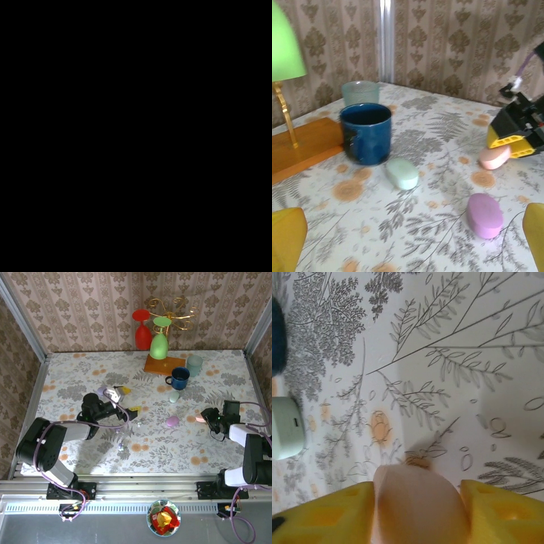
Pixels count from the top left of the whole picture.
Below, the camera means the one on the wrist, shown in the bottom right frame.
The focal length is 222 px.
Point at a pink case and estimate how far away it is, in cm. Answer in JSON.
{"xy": [416, 513], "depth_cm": 7.4}
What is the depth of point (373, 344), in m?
0.131
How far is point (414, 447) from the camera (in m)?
0.121
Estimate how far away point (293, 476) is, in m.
0.249
